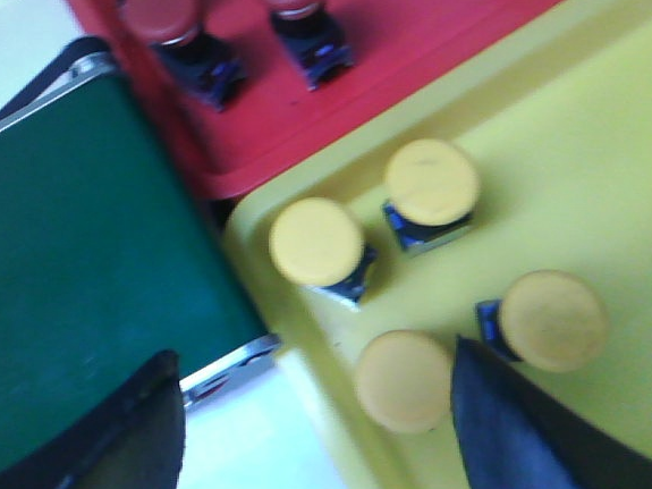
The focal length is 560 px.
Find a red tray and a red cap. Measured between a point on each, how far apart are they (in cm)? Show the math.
Red tray: at (414, 26), depth ≈ 33.4 cm
Red cap: at (160, 9), depth ≈ 26.9 cm
Offset across the image ≈ 13.5 cm
Depth offset = 33.4 - 26.9 = 6.5 cm
Total distance = √(offset across the image² + depth offset²) = √(13.5² + 6.5²) = 15.0 cm
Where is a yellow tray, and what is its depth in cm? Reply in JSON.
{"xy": [562, 112], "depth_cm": 30.7}
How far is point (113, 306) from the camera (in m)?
0.243
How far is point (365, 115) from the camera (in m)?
0.292
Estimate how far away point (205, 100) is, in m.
0.330
